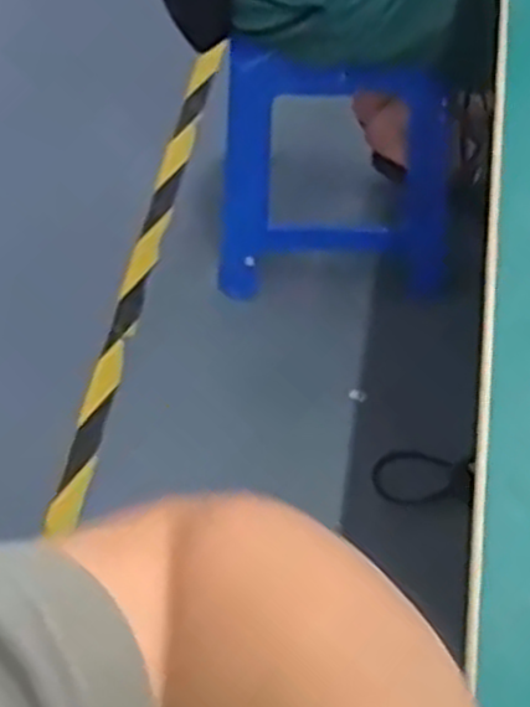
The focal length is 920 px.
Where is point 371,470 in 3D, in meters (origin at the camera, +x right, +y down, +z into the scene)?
(0.149, 0.161, 1.270)

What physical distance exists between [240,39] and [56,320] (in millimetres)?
958

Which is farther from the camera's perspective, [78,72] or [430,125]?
[78,72]

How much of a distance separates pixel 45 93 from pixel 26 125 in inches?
3.40

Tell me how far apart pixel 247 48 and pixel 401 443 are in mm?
551

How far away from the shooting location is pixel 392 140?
127.0cm

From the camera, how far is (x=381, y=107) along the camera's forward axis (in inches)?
50.28

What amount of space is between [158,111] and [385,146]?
2.845ft

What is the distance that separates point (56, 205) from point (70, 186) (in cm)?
4.8

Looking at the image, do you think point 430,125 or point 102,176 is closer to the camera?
point 430,125

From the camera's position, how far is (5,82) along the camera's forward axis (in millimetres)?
1925

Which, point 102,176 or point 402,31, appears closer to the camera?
point 402,31

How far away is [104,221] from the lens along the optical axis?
197.1 centimetres

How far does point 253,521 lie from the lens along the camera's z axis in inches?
11.35

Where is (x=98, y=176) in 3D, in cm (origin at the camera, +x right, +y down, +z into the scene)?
(-33.7, -36.9, 196.9)

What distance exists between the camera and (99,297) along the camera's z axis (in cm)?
197.3

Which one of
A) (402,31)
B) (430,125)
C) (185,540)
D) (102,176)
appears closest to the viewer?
(185,540)

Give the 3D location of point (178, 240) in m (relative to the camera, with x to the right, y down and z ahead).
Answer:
(-0.135, -0.185, 1.517)

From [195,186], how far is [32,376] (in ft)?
1.961

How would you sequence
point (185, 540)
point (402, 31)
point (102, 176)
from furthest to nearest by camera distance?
point (102, 176) > point (402, 31) > point (185, 540)

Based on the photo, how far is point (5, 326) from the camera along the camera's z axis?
74.91 inches

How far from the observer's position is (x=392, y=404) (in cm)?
126.9

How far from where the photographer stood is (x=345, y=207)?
5.242 ft
